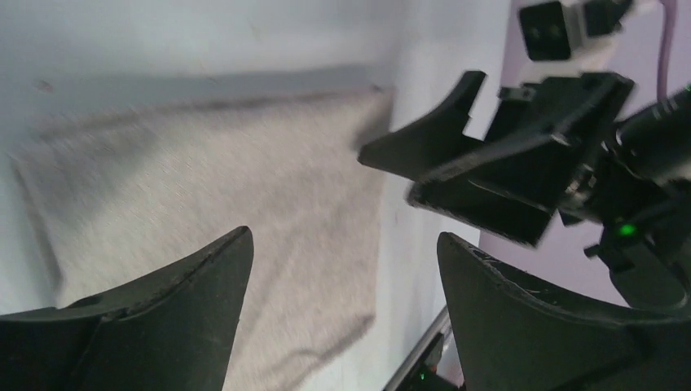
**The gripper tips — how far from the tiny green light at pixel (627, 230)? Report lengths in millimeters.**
approximately 238 millimeters

